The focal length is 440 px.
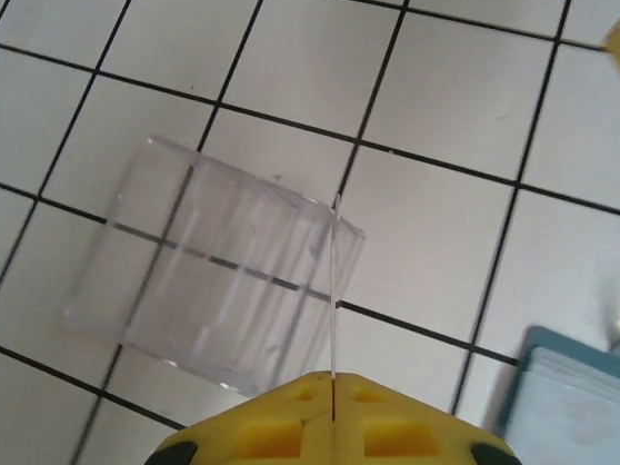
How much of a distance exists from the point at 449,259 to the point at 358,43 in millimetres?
155

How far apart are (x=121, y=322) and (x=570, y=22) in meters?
0.34

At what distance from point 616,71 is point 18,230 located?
1.319 ft

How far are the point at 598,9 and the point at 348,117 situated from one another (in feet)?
0.57

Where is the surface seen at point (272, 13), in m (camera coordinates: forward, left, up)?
(0.309, 0.026, 0.153)

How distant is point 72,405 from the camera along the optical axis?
273mm

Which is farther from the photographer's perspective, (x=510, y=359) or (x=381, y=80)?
(x=381, y=80)

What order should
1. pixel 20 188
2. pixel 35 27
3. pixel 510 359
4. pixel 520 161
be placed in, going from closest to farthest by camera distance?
1. pixel 510 359
2. pixel 520 161
3. pixel 20 188
4. pixel 35 27

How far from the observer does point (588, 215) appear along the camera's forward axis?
247 millimetres

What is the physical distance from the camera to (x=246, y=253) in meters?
0.27

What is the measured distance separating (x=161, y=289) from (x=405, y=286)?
0.494 feet

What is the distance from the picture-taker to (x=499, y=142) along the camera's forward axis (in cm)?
26.4

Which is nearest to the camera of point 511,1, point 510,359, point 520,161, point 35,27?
point 510,359

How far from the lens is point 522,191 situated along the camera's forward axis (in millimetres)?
256

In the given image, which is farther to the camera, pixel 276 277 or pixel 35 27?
pixel 35 27

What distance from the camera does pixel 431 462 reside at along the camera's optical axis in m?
0.06

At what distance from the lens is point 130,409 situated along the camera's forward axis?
0.874 ft

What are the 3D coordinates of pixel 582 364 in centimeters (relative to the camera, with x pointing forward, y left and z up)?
(22.6, -14.5, -7.0)

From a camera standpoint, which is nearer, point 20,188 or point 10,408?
point 10,408

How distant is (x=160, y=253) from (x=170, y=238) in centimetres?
1.1

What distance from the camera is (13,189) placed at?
12.38 inches

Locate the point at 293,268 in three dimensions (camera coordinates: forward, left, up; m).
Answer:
(0.267, 0.010, -0.022)

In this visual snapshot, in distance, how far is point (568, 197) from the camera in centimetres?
25.1
